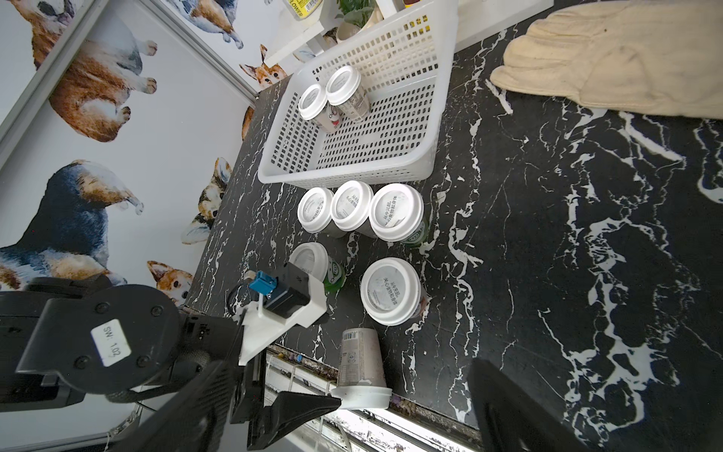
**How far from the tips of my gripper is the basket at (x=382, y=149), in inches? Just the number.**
16.3

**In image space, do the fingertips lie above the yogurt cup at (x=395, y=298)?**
no

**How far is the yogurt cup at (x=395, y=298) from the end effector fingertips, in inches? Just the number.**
7.6

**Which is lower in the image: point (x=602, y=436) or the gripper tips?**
point (x=602, y=436)

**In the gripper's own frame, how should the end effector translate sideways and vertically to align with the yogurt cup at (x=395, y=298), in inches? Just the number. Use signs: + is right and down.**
(1.9, 4.0)

